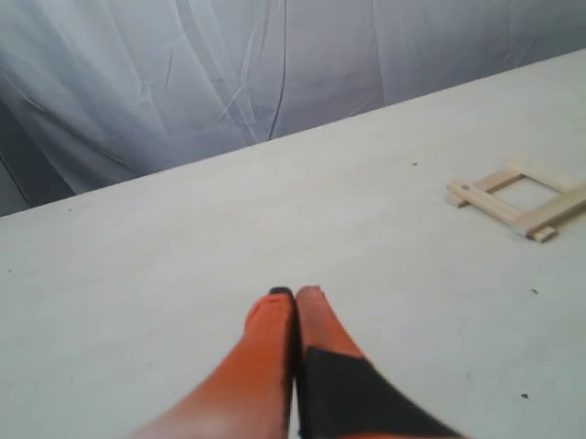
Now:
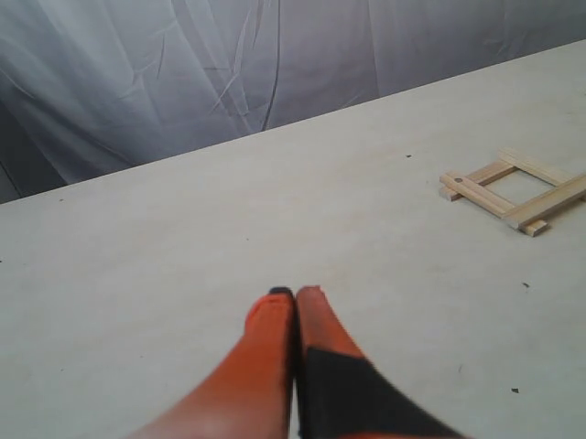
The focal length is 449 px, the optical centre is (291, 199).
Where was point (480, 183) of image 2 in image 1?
[487, 190]
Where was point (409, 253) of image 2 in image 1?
[416, 261]
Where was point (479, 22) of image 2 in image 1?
[484, 31]
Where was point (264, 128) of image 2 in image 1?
[270, 137]
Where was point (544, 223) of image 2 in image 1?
[552, 230]
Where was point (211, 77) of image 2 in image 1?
[218, 88]
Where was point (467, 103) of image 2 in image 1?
[473, 111]
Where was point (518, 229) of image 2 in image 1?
[526, 235]
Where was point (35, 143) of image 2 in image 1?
[44, 154]
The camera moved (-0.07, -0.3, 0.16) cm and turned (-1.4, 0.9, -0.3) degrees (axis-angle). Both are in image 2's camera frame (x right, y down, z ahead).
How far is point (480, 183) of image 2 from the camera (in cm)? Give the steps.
Match in image 1: (487, 190)
Lens distortion: small
With the camera's turn undone = (487, 190) rotated by (1.4, -0.9, 0.3) degrees = (479, 180)
Shift in y = 180 - 183 = -3 px, too small to triangulate
Estimated depth ~ 47.2 cm
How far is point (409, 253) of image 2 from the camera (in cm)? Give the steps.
Match in image 1: (416, 261)
Lens distortion: small
With the camera's turn undone = (416, 261) rotated by (1.4, -0.9, 0.3) degrees = (408, 250)
Shift in y = 250 - 253 = -3 px, too small to triangulate
Estimated depth ~ 40.6 cm
